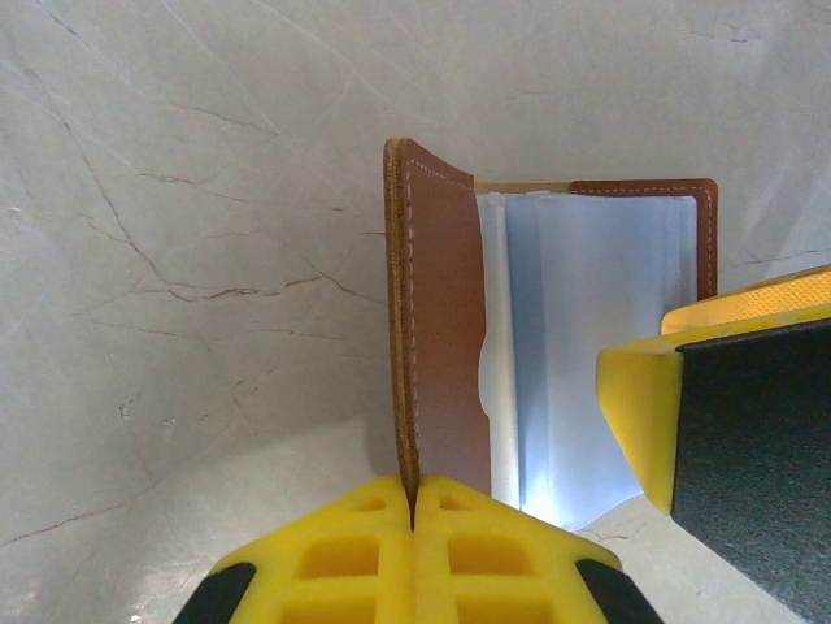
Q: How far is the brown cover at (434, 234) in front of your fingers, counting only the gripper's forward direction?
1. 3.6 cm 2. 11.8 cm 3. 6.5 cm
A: 1. 3.6 cm
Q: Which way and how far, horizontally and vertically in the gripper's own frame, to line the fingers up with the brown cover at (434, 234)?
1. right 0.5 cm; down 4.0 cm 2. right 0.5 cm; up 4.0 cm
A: 2. right 0.5 cm; up 4.0 cm
